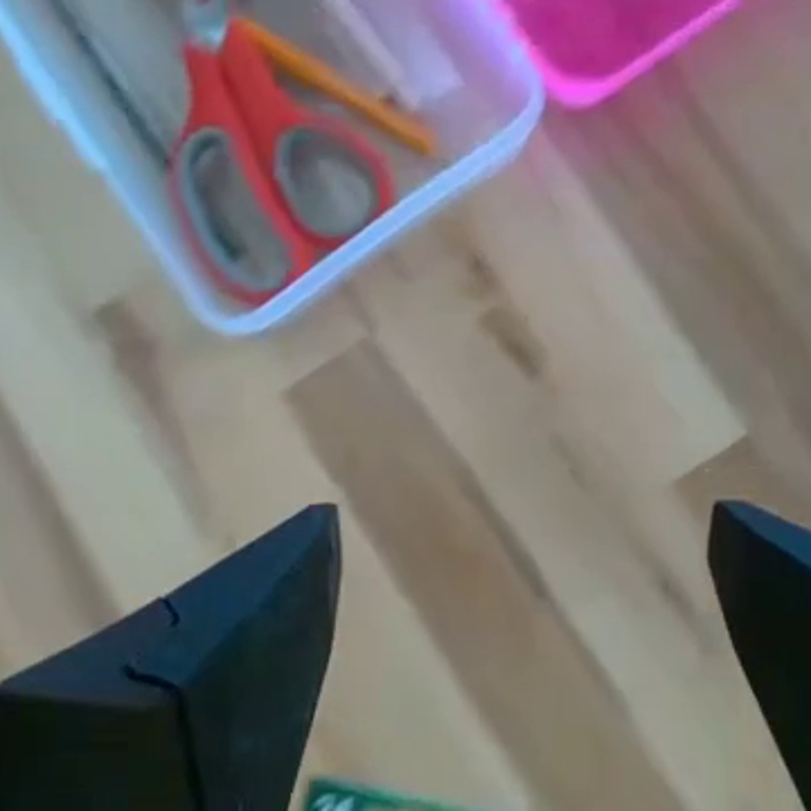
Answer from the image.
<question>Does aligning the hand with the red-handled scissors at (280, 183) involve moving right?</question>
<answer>No.</answer>
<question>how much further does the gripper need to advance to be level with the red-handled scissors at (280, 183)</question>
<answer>Approx. 0.167m.</answer>
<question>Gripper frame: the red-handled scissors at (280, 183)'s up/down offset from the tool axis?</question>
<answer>I'd say 0.040m up.</answer>
